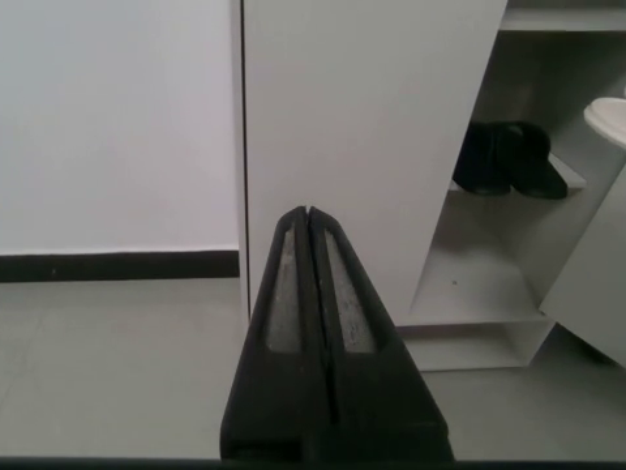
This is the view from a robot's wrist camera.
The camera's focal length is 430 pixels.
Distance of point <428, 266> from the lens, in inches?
28.9 inches or so.
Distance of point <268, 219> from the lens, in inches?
Around 18.7 inches.
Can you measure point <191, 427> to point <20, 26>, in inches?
Roughly 24.3 inches.
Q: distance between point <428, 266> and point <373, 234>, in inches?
Just about 10.1 inches.
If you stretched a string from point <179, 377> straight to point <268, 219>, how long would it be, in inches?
I'd say 14.5 inches.
